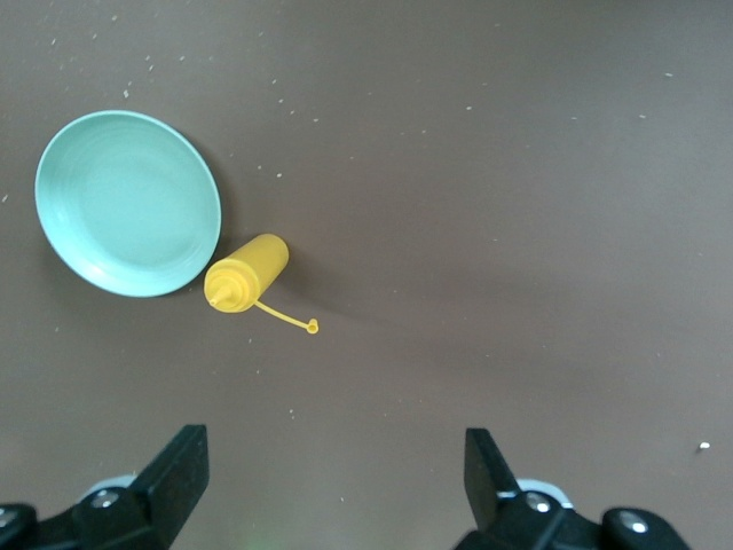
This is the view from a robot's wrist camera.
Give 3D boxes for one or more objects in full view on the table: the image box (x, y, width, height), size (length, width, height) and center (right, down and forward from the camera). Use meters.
- yellow squeeze bottle: [204, 234, 114, 101]; [0.098, 0.043, 0.165]; [-0.084, -0.001, 0.433] m
- turquoise plate: [36, 111, 185, 186]; [0.192, 0.190, 0.024]; [-0.256, -0.074, 0.487] m

